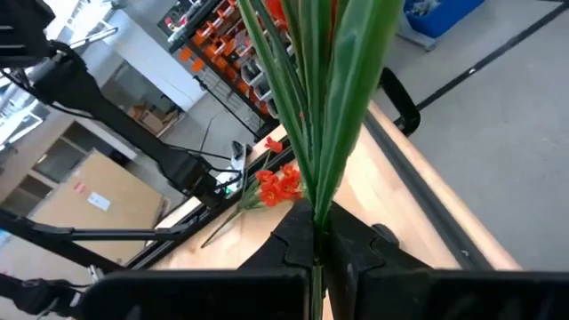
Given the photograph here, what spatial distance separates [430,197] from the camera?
0.312 m

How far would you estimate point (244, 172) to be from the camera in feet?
2.145

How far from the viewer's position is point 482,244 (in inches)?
9.85

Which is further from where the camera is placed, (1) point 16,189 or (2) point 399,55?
(1) point 16,189

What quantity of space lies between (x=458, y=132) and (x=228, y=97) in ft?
5.907

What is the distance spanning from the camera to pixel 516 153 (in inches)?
45.44

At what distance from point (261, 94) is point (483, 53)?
1437mm

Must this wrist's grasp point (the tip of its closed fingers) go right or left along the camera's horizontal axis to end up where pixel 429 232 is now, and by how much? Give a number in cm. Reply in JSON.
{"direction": "right", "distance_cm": 13.7}

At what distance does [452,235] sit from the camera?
270 millimetres

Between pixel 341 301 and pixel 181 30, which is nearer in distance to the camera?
pixel 341 301

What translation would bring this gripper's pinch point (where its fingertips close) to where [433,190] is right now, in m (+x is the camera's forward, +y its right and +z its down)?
(0.208, 0.154, 0.014)

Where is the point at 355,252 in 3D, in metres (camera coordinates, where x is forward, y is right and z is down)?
(0.065, 0.016, 0.021)

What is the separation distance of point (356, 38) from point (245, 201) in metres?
0.522

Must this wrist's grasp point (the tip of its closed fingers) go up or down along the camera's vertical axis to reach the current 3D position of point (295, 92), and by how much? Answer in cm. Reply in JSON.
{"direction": "up", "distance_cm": 4.0}

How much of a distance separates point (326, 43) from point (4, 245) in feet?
10.018

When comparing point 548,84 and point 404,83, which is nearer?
point 548,84

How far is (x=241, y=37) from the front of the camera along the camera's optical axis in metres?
2.063

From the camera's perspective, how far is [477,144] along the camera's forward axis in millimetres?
1296

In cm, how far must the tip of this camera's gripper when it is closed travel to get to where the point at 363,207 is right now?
28.4

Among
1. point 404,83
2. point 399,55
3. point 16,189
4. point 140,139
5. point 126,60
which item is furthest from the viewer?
point 126,60

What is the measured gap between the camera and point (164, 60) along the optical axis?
16.718 ft

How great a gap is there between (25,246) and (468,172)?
3.056 m

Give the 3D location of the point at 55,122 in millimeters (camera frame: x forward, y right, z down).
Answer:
(4581, -3726, -635)

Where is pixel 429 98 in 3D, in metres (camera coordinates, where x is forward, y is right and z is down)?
(1.711, 0.868, -0.380)

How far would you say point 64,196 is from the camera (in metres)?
2.677

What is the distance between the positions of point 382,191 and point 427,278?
0.352 m

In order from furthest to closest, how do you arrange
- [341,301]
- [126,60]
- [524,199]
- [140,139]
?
[126,60]
[524,199]
[140,139]
[341,301]
